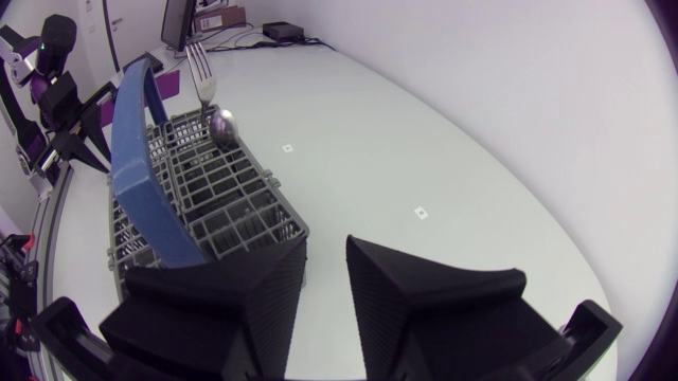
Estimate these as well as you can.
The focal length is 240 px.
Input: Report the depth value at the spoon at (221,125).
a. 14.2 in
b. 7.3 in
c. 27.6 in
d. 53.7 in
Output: b
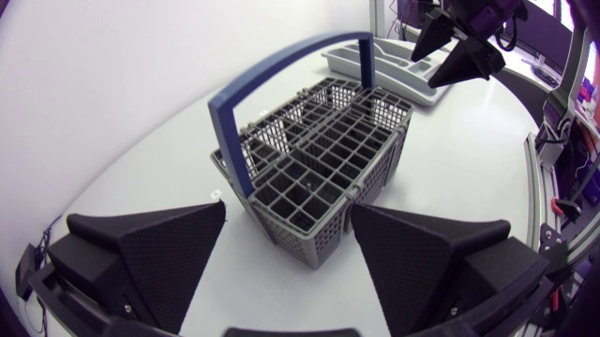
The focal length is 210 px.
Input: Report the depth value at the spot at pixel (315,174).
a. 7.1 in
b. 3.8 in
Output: a
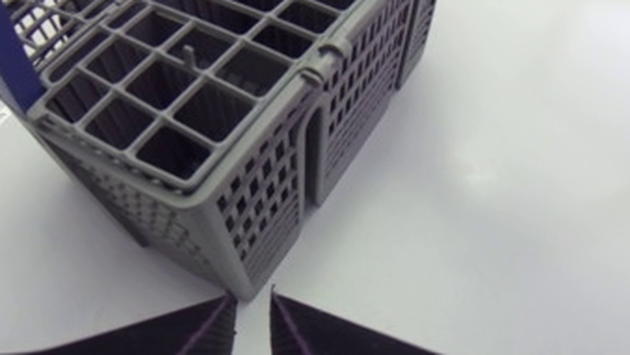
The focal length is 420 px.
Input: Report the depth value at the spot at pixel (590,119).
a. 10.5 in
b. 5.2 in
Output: a
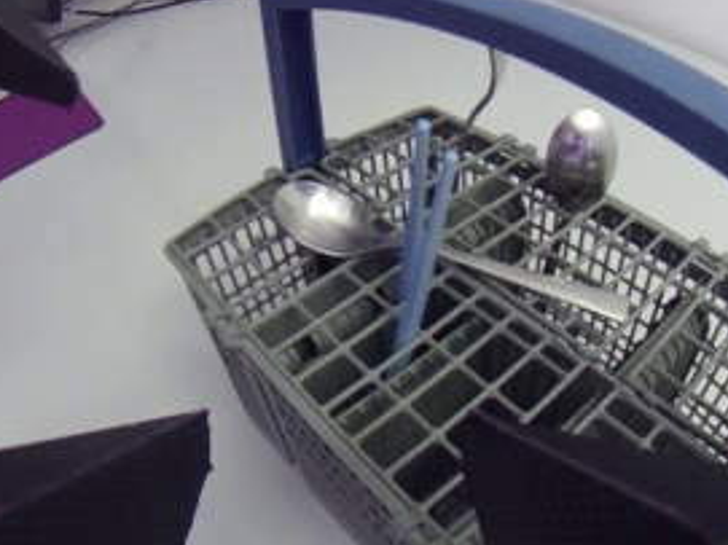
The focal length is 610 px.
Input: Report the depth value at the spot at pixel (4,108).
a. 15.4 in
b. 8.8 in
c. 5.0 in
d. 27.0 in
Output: d
